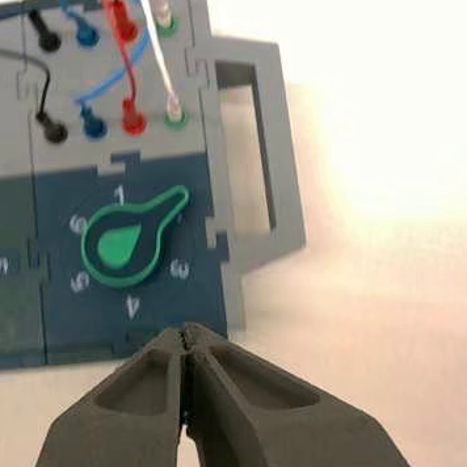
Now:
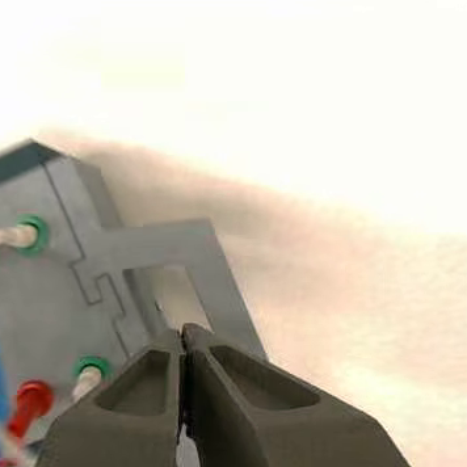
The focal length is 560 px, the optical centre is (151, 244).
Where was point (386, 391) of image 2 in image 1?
[338, 153]
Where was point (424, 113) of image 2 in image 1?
out of view
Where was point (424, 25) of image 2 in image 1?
out of view
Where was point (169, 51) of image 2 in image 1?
out of view
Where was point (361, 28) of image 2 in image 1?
out of view
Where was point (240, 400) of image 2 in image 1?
on the gripper
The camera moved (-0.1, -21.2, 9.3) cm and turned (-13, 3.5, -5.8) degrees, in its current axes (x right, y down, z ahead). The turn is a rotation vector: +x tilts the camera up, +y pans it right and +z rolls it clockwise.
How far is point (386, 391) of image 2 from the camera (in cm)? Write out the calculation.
Match in image 1: (338, 153)
Lens distortion: small
Corrected for the turn = (338, 153) rotated by (13, -3.5, 5.8) degrees = (326, 38)
Parallax in y = 38 - 391 = -353 px
Pixels from centre = 38 - 244 = -206 px
Depth = (focal length * move down - pixels from centre * move ahead) / parallax = (560 * (-21.2) - (-206) * 9.3) / (-353) = (-11872 - (-1915.8)) / (-353) = -9956.2 / (-353) = 28.2 cm
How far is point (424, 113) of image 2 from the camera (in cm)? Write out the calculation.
Match in image 1: out of view, so can't triangulate
Estimated depth ~ 26.9 cm
